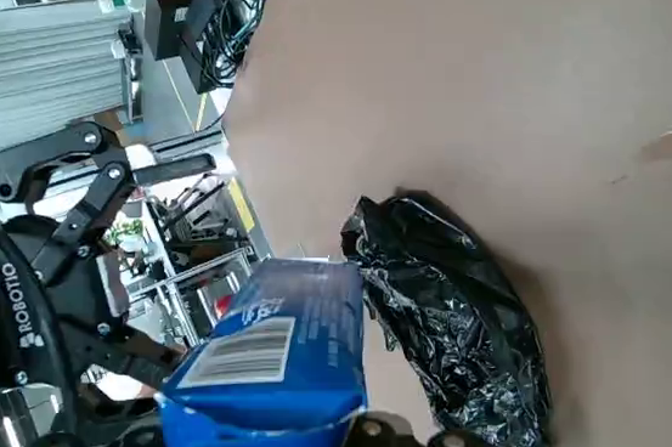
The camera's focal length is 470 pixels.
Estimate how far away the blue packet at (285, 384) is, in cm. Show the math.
Real span ~ 4.4 cm
Opposite edges: (165, 384), (363, 384)
Span in pixels = 363 - 165 = 198 px
Depth = focal length * real span / span in pixels = 470 * 4.4 / 198 = 10.4 cm
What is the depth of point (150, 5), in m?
1.07
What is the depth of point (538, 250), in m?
0.50
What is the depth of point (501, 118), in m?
0.48
